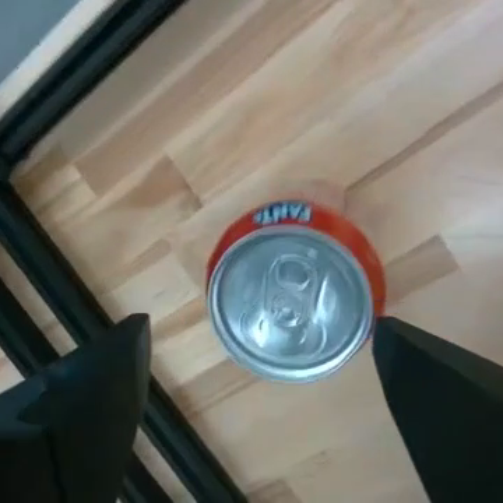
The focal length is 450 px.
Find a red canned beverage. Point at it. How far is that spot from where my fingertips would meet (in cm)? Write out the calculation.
Where the fingertips would meet: at (264, 335), depth ≈ 11.0 cm
Red canned beverage: at (295, 294), depth ≈ 18.4 cm
Forward = object depth − fingertip depth = 18.4 − 11.0 = 7.4 cm
Right of the fingertips ≈ 2.0 cm
Down from the fingertips ≈ -0.4 cm
Distance = √(forward² + right² + down²) = √(7.4² + 2.0² + (-0.4)²) = 7.7 cm
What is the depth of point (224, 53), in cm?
25.4
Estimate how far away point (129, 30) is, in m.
0.252
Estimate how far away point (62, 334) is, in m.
0.327
